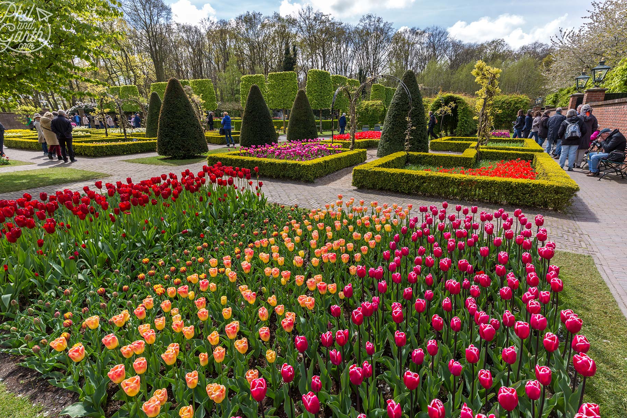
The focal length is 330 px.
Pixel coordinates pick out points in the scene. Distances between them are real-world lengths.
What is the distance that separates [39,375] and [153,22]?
45244mm

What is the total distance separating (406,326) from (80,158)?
57.9ft

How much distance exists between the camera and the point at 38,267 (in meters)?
3.85

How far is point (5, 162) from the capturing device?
14308mm

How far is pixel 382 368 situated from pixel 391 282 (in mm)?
988

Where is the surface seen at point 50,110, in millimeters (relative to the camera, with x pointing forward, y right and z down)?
(31267, -24261, -9102)

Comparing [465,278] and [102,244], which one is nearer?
[465,278]

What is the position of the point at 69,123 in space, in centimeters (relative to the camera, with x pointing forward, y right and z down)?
(1343, -968, -339)

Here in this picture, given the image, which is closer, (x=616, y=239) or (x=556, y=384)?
(x=556, y=384)

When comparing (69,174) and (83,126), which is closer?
(69,174)

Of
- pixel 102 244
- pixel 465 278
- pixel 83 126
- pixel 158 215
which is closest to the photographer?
pixel 465 278

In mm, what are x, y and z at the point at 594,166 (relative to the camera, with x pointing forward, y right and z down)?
(10845, 9399, -1415)

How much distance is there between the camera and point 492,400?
2.25 m

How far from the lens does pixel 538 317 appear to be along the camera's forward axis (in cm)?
189

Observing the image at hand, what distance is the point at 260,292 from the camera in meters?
3.59

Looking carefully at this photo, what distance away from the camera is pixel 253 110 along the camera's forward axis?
15.3m

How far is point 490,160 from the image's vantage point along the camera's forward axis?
44.0 ft

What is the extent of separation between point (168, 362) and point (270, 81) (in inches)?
1215

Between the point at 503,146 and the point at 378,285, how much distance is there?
14.5 m

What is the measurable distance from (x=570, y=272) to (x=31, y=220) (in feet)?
21.9

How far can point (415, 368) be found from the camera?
2373 mm

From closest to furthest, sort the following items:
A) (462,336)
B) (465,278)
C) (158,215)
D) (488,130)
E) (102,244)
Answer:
(462,336) → (465,278) → (102,244) → (158,215) → (488,130)

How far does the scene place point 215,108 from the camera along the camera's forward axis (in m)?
34.0
